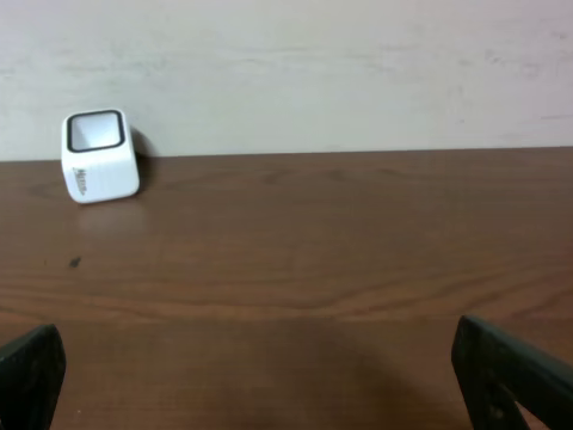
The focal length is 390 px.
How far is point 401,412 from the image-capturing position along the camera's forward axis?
0.252 metres

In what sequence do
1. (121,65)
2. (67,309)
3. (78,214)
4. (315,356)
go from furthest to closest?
(121,65)
(78,214)
(67,309)
(315,356)

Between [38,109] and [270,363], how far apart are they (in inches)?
20.63

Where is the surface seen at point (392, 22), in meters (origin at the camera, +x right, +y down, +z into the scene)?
(0.136, -0.250, 0.514)

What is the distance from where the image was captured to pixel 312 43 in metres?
0.523

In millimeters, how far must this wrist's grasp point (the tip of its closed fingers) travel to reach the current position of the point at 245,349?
207

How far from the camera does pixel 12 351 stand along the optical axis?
0.241ft

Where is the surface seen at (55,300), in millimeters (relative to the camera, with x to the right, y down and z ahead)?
(-206, 77, 327)

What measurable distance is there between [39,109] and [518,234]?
649mm

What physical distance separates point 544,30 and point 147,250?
568mm

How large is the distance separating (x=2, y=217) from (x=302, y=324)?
39.3 cm

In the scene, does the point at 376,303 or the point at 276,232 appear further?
the point at 276,232

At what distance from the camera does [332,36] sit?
0.519m

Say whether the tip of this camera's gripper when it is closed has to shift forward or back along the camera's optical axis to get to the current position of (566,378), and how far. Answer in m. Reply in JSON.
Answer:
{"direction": "back", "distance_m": 0.026}

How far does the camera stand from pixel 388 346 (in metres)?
0.295

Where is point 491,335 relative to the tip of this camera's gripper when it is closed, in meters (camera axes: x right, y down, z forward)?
(0.052, -0.009, -0.009)

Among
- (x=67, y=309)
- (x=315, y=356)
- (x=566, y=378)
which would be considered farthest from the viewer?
(x=67, y=309)

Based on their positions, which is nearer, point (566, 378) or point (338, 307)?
point (566, 378)

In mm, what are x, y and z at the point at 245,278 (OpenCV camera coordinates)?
(-39, 59, 357)

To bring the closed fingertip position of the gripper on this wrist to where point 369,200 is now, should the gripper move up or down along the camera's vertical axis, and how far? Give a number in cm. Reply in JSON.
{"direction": "up", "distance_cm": 5.2}

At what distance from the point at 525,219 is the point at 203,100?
43.1 cm

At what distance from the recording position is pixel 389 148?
23.84 inches

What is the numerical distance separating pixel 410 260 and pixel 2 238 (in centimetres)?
43.8

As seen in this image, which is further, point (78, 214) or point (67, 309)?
point (78, 214)

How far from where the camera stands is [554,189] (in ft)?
1.653

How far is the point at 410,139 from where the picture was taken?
0.599 m

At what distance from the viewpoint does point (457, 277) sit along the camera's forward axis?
1.188 ft
